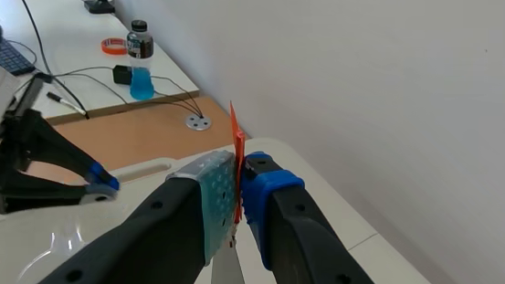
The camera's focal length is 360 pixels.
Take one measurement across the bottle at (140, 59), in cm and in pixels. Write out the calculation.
Actual size ≈ 22.7 cm
Endpoints: (140, 20), (140, 99)
Apparent size = 99 − 20 = 79 px
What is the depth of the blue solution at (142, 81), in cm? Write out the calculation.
Actual size ≈ 9.2 cm
Endpoints: (142, 68), (142, 99)
Apparent size = 99 − 68 = 31 px
Depth = focal length × actual size / apparent size = 360 × 9.2 / 31 = 106.8 cm
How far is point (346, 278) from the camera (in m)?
0.066
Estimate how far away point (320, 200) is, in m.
0.582
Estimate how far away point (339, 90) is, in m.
0.720
